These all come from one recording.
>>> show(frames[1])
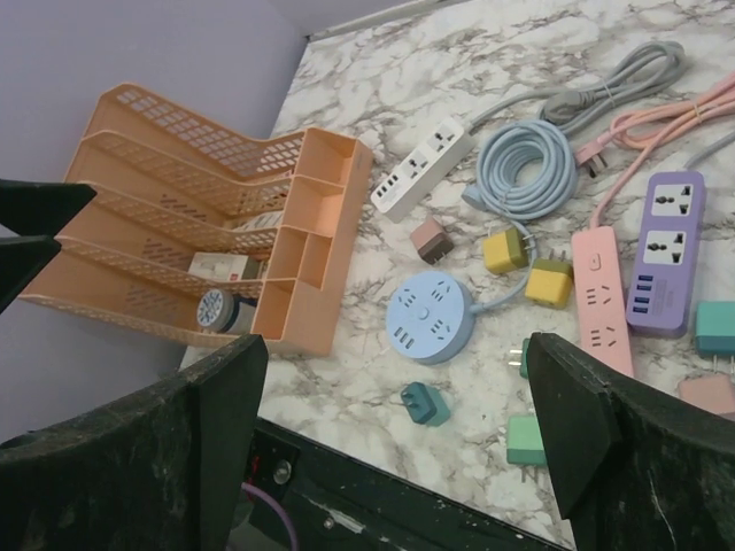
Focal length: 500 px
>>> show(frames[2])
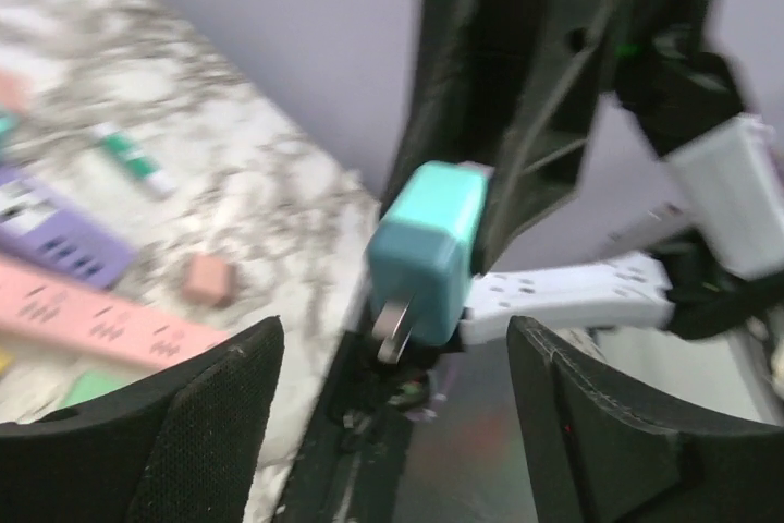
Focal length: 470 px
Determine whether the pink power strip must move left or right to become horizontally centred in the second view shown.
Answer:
Right
